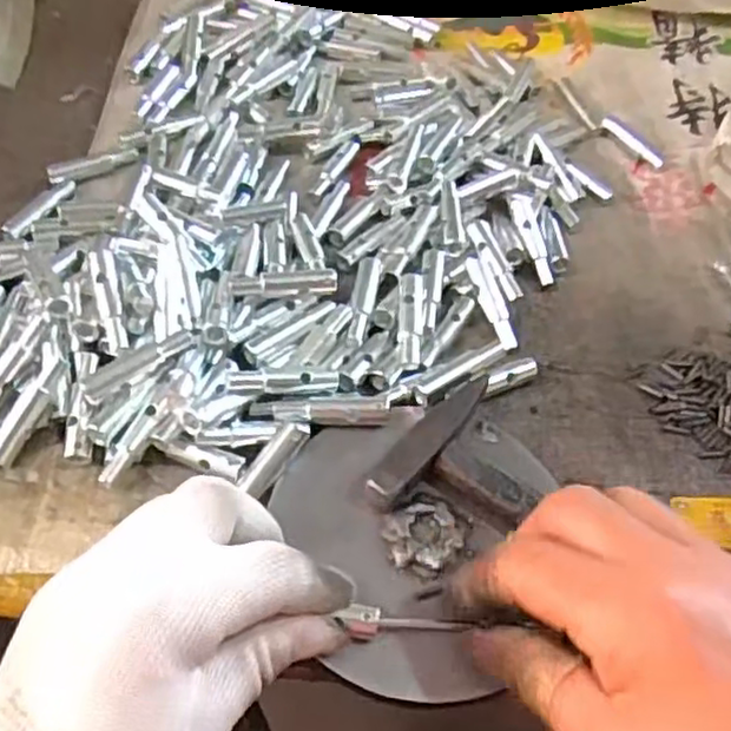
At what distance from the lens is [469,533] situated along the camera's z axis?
0.319m

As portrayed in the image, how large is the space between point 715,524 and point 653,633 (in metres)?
0.142

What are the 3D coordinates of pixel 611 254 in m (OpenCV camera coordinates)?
(0.142, -0.064, 0.449)

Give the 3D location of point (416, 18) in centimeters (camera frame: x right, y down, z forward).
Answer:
(3.7, -24.7, 55.3)

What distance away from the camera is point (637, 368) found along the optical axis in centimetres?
39.5

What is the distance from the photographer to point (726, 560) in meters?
0.250

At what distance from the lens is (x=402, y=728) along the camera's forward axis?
2.651 ft

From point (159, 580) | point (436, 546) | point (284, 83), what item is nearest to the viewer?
point (159, 580)

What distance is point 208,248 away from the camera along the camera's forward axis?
0.394 m

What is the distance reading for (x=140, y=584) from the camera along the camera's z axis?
25.0 cm

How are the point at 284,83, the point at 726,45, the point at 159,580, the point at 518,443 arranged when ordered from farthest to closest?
the point at 726,45
the point at 284,83
the point at 518,443
the point at 159,580

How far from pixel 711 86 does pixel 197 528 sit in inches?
18.70

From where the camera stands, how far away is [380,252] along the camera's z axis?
0.416 meters

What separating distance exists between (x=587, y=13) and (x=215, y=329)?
39.9cm

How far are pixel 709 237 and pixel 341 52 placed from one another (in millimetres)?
270

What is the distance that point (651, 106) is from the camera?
0.530 metres

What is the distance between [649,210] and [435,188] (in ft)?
0.442

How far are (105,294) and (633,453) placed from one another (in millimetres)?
253

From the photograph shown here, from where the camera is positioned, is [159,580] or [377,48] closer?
[159,580]

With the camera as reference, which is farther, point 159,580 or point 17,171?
point 17,171

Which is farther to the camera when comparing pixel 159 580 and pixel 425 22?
pixel 425 22

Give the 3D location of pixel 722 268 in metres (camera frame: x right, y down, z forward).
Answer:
(0.203, -0.055, 0.442)

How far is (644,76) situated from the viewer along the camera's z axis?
21.35 inches
